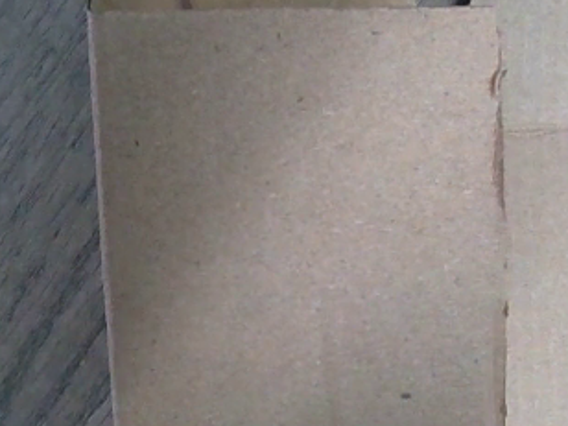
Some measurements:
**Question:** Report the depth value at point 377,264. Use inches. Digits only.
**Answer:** 3.4

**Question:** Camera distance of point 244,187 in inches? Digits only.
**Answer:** 3.4

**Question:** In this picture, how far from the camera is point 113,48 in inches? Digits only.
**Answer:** 3.4

